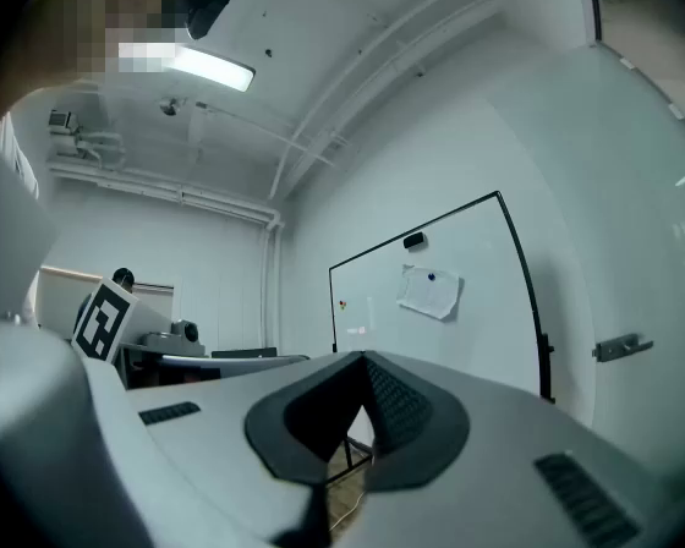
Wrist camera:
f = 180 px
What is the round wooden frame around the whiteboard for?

The whiteboard's frame is thin, black and straight-edged, not round or wooden.

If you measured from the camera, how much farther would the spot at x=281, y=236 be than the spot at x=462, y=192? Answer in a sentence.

The gap is 1.85 m.

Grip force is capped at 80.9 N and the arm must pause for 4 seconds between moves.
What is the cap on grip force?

80.9 N

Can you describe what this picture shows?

A wide-angle view from a gripper looks across a white-walled room with exposed ceiling pipes, a bright ceiling light, a whiteboard and a person in the background near a black-and-white marker.

